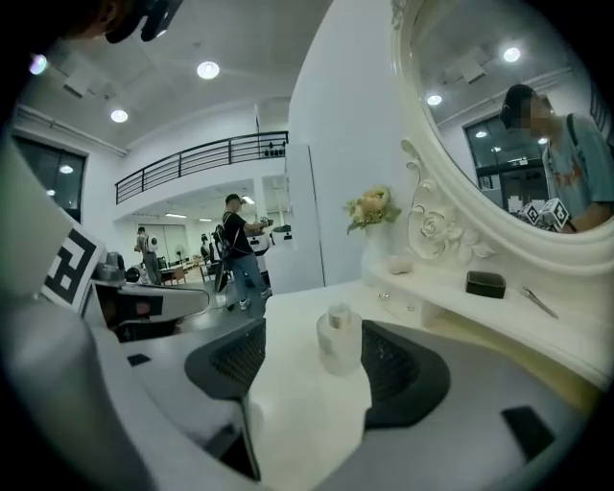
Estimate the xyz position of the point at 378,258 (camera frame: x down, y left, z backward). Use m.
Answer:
(0.036, -0.214, -0.424)

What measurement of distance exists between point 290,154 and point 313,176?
1.130 ft

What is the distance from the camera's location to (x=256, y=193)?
319.6cm

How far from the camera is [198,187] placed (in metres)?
2.933

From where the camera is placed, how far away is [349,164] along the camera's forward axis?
0.664 m

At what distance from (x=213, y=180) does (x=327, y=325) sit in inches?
158.61

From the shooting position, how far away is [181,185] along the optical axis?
2.863m

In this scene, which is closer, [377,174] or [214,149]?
[377,174]

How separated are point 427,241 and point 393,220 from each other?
0.570ft

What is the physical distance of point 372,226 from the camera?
42.3 cm

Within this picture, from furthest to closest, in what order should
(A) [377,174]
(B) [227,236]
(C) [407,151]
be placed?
(B) [227,236], (A) [377,174], (C) [407,151]

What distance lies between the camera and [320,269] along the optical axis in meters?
1.587

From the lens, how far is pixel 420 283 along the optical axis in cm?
22.6

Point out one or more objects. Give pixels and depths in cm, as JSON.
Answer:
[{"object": "container", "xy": [339, 340], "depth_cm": 16.3}, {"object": "flower vase", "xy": [375, 230], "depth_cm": 42.7}]

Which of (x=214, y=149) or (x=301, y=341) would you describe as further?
(x=214, y=149)

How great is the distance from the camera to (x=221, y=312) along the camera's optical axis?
75.49 inches

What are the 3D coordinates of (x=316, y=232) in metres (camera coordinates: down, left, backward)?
(-0.151, -0.071, -1.515)

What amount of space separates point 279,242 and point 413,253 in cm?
266.0
